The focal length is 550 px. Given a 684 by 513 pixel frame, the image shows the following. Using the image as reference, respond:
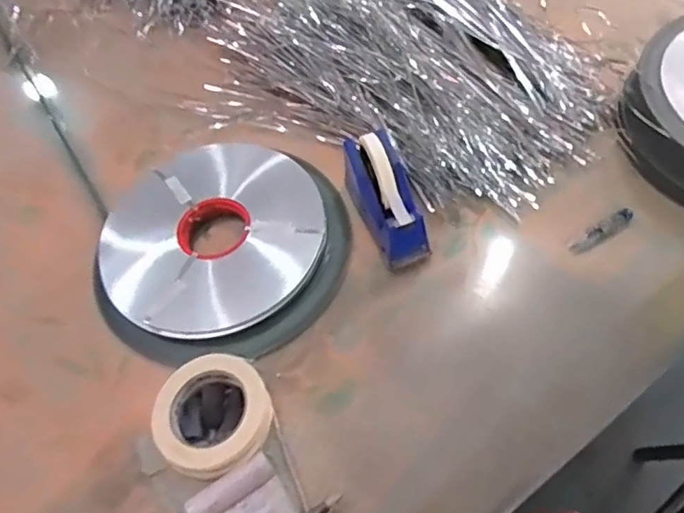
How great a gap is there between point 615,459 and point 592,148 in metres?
0.818

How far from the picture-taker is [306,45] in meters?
0.855

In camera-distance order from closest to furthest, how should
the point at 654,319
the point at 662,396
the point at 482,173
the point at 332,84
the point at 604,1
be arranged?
the point at 654,319, the point at 482,173, the point at 332,84, the point at 604,1, the point at 662,396

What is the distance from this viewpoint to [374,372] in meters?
0.665

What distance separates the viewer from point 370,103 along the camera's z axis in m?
0.791

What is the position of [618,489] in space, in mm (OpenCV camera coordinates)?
(629, 529, 1206)

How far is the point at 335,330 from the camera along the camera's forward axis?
0.683 meters

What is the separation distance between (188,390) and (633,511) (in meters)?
1.063

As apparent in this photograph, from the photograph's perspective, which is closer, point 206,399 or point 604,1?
point 206,399

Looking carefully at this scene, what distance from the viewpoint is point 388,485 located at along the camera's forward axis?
604mm

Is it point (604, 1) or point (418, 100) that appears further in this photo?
point (604, 1)

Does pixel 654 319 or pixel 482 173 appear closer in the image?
pixel 654 319

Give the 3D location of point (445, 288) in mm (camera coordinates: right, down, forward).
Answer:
(135, 40, 702)

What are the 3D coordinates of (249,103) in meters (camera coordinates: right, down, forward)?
(-0.143, -0.245, 0.901)

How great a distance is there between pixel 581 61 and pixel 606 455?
90.8cm

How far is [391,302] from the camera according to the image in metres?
0.697

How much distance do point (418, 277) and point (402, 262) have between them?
0.037m

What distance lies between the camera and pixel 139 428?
2.091 ft

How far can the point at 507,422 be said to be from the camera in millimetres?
623

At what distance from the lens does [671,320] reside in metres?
0.623

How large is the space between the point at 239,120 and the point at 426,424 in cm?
51.9

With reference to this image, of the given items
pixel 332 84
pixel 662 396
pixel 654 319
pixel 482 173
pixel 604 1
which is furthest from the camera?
pixel 662 396

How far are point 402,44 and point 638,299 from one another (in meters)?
0.492
